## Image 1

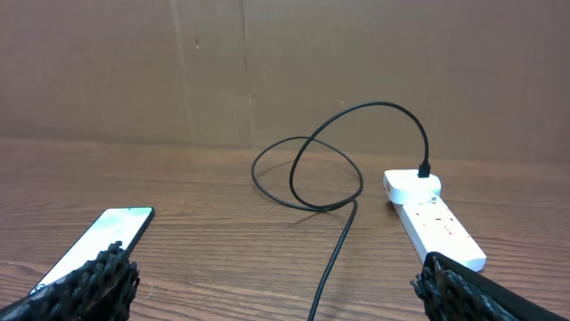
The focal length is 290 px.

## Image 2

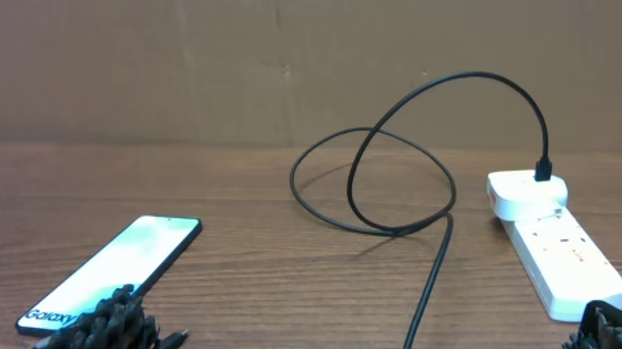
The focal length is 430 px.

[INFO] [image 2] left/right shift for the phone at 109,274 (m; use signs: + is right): -0.23
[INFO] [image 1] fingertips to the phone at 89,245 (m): 0.37
